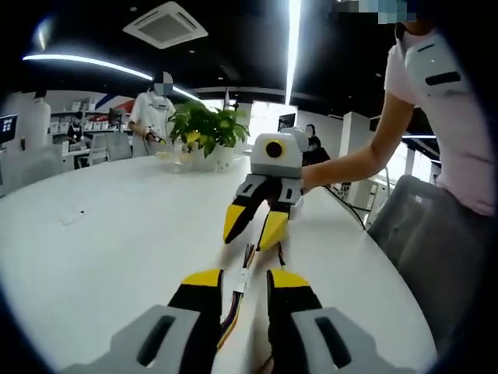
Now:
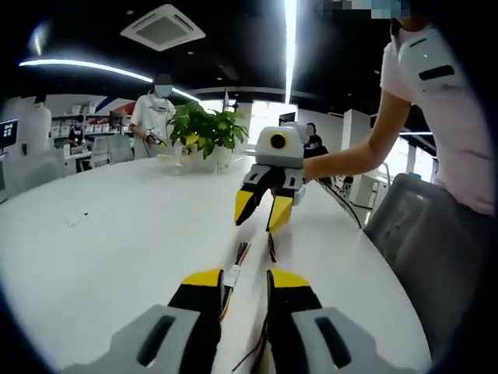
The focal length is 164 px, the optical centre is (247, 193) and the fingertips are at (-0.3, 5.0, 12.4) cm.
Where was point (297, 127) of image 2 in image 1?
[295, 133]
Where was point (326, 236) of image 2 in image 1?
[330, 238]
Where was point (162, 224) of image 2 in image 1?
[161, 224]
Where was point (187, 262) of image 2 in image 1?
[187, 262]
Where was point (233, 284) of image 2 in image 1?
[242, 289]
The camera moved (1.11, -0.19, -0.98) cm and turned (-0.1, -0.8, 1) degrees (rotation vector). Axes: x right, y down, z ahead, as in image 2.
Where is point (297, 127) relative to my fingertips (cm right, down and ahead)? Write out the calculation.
Same point in image 1: (295, 133)
Lens distortion: small
With the camera's turn undone = (295, 133) rotated by (0.1, 0.8, -1) degrees = (296, 132)
Parallax in y = 132 − 127 = 5 px, too small to triangulate
Depth by eye ≈ 25.0 cm
Right of the camera ≈ 8.3 cm
Down from the camera ≈ -11.0 cm
Offset = (right, down, depth) − fingertips = (8.3, -11.0, 25.0) − (-0.3, 5.0, 12.4) = (8.6, -16.0, 12.6) cm
Would the fingertips close on that exact spot? no
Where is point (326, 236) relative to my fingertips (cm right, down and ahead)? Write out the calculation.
Same point in image 1: (330, 238)
Lens distortion: too large to triangulate
Depth by eye ≈ 28.5 cm
Right of the camera ≈ 15.3 cm
Down from the camera ≈ 8.3 cm
Offset = (right, down, depth) − fingertips = (15.3, 8.3, 28.5) − (-0.3, 5.0, 12.4) = (15.6, 3.3, 16.1) cm
Would the fingertips close on that exact spot? no
